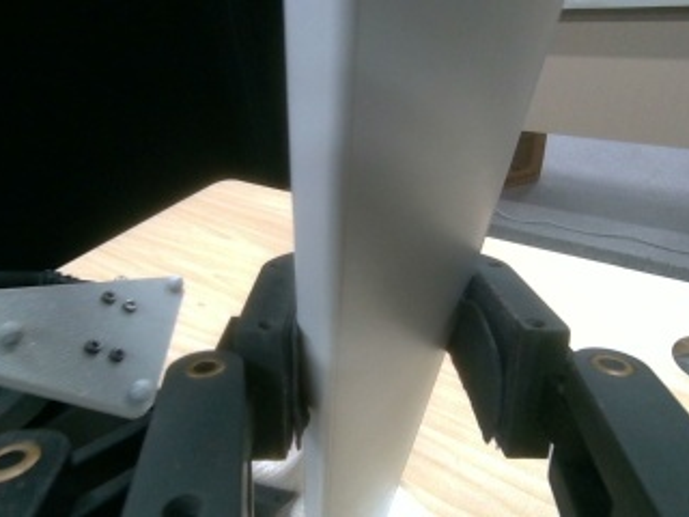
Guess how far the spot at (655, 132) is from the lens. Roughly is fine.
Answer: 130 cm
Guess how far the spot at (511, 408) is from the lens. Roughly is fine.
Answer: 7 cm
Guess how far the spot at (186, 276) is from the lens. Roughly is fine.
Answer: 45 cm
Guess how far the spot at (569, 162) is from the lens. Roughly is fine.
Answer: 203 cm
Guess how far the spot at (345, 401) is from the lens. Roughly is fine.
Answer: 8 cm
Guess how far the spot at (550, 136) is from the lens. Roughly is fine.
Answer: 224 cm
